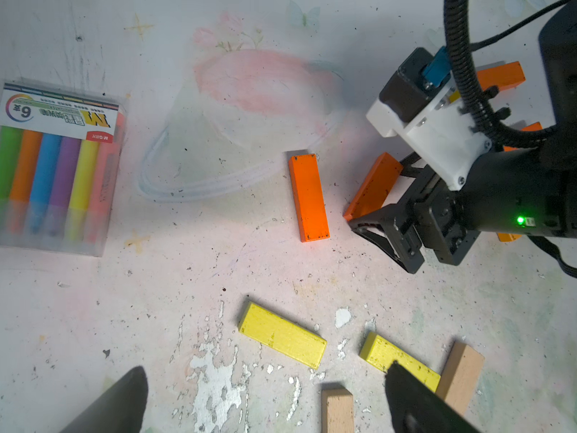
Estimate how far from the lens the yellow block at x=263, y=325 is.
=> approx. 24.3 cm
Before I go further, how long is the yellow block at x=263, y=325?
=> approx. 9.0 cm
